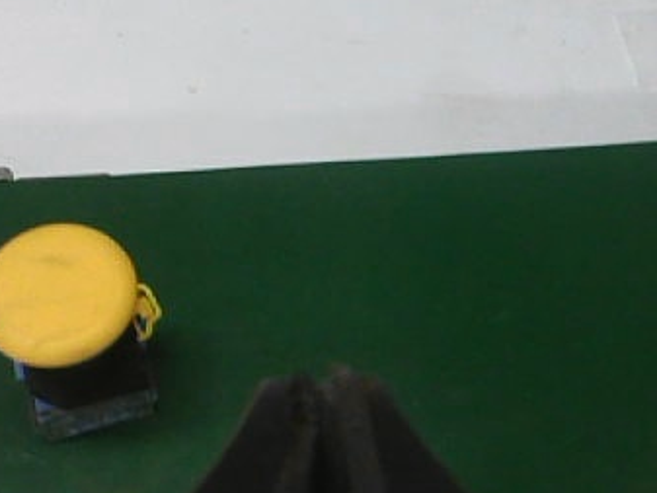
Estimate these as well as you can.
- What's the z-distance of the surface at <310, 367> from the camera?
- It's 30.6 cm away.
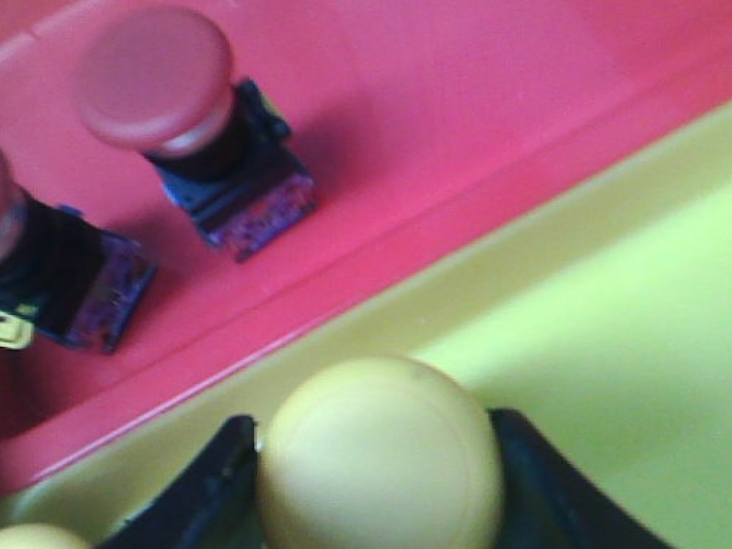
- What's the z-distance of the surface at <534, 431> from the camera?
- It's 10.5 cm away.
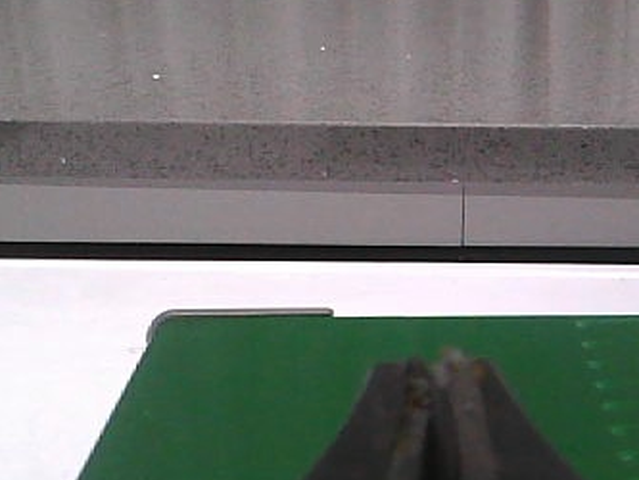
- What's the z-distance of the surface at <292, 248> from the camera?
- It's 64.5 cm away.
